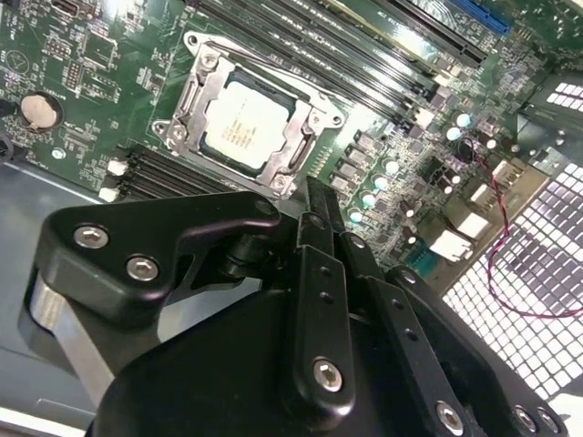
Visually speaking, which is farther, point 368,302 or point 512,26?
point 512,26

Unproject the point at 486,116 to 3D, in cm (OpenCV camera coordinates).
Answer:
(12.4, -6.3, 22.5)

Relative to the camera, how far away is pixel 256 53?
0.676 feet

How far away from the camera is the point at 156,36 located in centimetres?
20.3

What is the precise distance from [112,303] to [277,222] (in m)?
0.055

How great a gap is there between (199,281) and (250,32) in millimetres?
156

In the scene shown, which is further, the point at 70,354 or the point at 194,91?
the point at 194,91

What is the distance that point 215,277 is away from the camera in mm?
107

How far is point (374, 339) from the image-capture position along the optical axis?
86 mm

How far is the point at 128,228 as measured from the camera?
0.078 meters

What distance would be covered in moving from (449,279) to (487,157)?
85 millimetres

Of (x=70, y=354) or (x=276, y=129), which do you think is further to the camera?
(x=276, y=129)

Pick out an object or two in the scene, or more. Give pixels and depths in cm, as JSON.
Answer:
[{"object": "cpu", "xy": [247, 123], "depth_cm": 21.9}, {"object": "coin cell battery", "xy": [38, 111], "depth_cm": 21.7}]

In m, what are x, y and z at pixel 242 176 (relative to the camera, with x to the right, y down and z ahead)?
(-0.031, -0.027, 0.237)

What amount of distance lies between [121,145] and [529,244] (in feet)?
0.834

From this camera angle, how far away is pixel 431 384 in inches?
2.77

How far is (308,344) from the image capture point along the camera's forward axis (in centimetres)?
6.7

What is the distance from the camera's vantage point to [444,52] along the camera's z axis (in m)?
0.206
